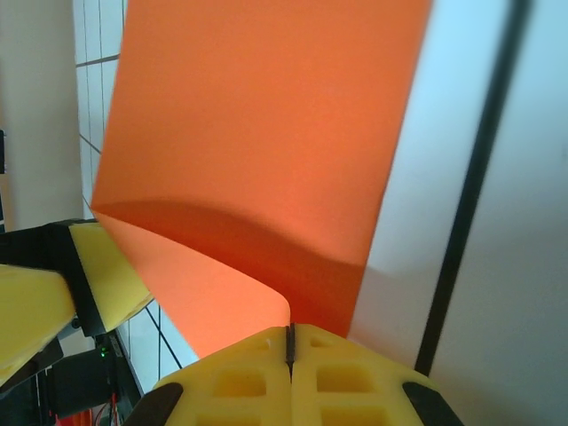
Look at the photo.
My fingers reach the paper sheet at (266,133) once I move 0.008 m left, 0.046 m up and 0.046 m forward.
